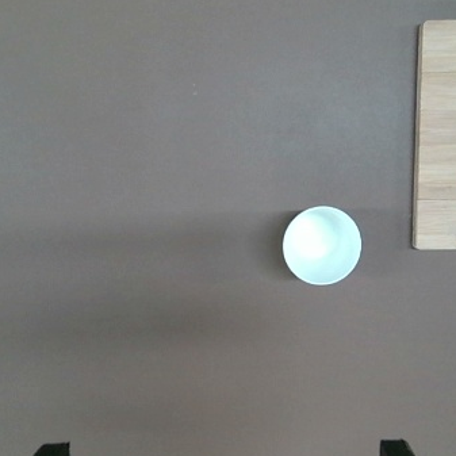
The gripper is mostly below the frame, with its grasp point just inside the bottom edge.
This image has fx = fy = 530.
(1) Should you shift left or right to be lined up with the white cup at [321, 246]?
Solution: Right
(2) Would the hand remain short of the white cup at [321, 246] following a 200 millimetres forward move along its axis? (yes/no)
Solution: Yes
